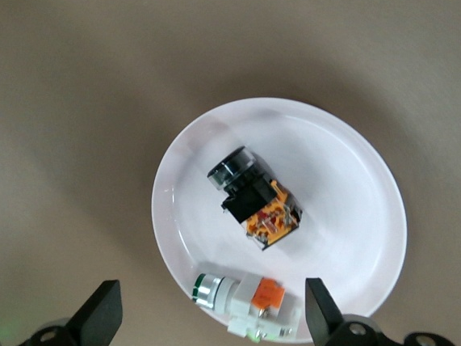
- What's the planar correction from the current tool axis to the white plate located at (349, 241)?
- 9.4 cm right, 0.2 cm up
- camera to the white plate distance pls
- approx. 22.3 cm
